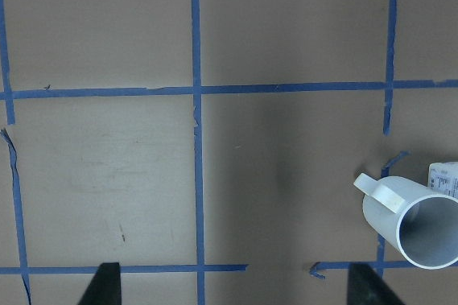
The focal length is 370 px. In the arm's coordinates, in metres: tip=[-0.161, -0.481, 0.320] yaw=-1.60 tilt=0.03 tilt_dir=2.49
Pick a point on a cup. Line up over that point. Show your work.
Cup: pixel (415, 217)
Where the gripper would land: (217, 149)
Error right in the image ≈ 0.255 m
Error up in the image ≈ -0.089 m
Image right, in the arm's axes = (cos(yaw), sin(yaw)) = (cos(-1.60), sin(-1.60)) = (-0.029, -1.000)
Image up, in the arm's axes = (-sin(yaw), cos(yaw)) = (1.000, -0.029)
Move = error right × image right + error up × image up = 0.255 × (-0.029, -1.000) + (-0.089) × (1.000, -0.029) = (-0.096, -0.252) m
New position = tip + move = (-0.161, -0.481) + (-0.096, -0.252) = (-0.257, -0.733) m
Distance to move = √((-0.096)² + (-0.252)²) = 0.270 m
Lined up to begin with (within 0.02 m)? 0.270 ≥ 0.02, so no
